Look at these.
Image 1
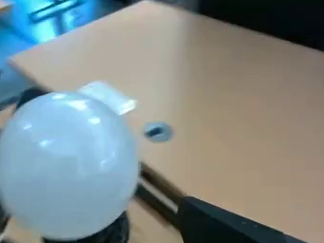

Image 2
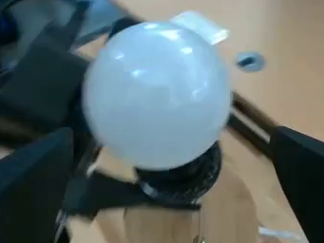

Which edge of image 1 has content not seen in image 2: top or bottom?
Top.
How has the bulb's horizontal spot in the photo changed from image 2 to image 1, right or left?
Left.
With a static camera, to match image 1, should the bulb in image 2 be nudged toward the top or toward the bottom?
Toward the bottom.
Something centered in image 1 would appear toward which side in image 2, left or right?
Right.
